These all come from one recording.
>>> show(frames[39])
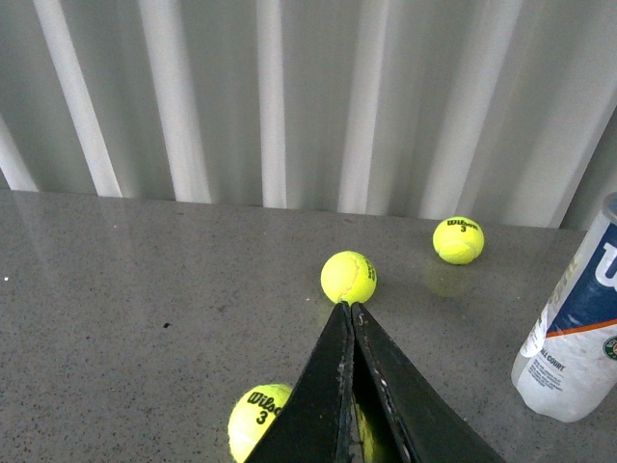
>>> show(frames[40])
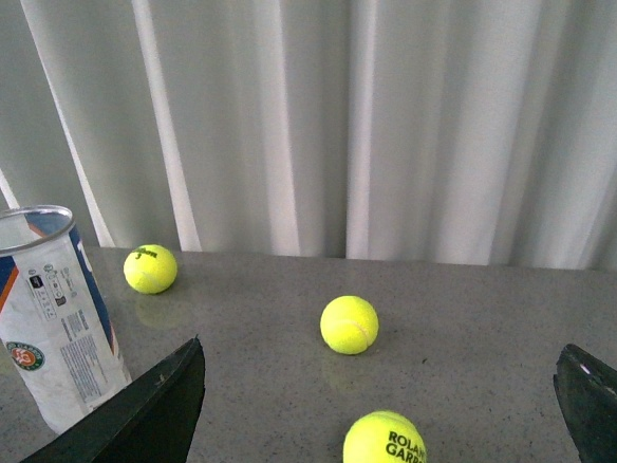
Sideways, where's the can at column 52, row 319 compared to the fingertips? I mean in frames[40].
22.5 cm to the left, approximately.
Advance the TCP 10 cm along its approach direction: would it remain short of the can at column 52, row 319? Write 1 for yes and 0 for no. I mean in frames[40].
1
